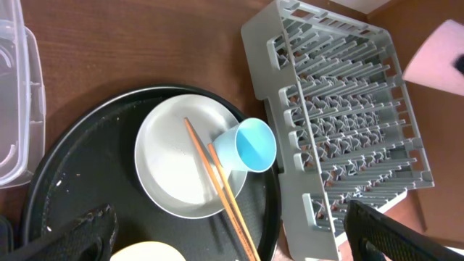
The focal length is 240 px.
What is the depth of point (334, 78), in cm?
62.9
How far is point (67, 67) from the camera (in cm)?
30.5
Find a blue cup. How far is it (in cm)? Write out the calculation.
Location: (245, 146)
Opposite edges: (220, 162), (273, 136)
Size in pixels = sqrt((273 - 220)^2 + (162 - 136)^2) = 59 px
Actual size ≈ 9.1 cm
Distance = focal length * actual size / size in pixels = 240 * 9.1 / 59 = 37.0 cm
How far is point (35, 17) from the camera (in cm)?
29.7
